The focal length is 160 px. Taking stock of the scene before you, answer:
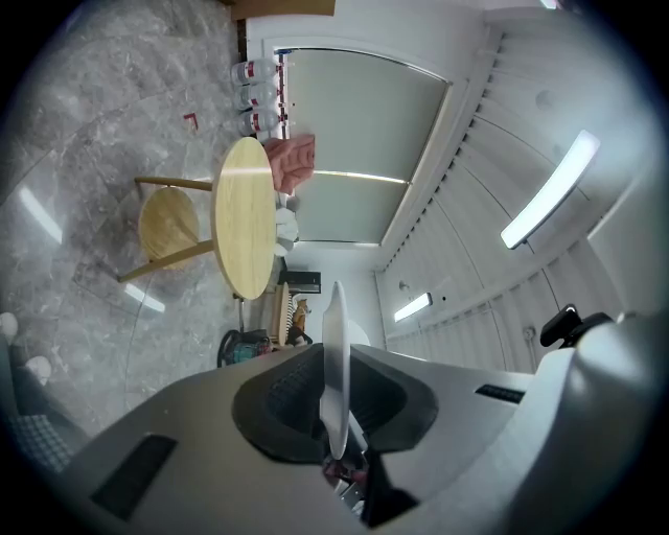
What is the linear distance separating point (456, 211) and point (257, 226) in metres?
2.513

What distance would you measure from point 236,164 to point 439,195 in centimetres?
287.4

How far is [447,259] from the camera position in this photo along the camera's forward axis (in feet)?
6.663

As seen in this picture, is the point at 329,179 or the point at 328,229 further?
the point at 328,229

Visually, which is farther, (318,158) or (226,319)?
(318,158)

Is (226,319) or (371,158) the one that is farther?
(371,158)

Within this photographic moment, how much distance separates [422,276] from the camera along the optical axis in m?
2.647

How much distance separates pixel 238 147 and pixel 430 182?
279.8cm

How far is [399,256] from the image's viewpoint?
3528mm

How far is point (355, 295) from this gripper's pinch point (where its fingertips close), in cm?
403.6

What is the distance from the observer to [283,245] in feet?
8.963

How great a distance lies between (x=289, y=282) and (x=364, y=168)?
2.817 meters

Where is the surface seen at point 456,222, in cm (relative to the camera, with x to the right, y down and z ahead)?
(177.9, -65.8, 184.4)

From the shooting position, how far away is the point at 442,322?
204.0cm

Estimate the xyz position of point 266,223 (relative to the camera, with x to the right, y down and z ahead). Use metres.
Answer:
(-0.283, -0.198, 0.645)

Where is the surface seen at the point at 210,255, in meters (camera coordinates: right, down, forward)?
(-1.020, -0.109, 1.145)

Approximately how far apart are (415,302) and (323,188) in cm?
242.7

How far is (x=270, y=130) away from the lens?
1.395 metres

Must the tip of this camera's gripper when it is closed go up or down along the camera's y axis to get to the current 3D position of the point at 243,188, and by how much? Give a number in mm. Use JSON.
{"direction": "up", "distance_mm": 281}

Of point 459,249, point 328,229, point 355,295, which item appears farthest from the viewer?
point 355,295

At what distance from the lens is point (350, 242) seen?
379.1 cm

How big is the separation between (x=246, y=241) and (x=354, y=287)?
385.8cm

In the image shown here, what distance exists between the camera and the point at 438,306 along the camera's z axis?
2175 millimetres

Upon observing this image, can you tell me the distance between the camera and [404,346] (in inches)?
119.17

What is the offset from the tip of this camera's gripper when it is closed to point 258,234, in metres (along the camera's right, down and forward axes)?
(-0.285, -0.183, 0.457)

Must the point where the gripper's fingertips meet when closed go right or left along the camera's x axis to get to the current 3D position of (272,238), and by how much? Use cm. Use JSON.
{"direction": "left", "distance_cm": 30.4}

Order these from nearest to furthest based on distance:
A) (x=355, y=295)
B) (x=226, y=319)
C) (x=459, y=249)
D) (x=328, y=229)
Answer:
(x=226, y=319)
(x=459, y=249)
(x=328, y=229)
(x=355, y=295)
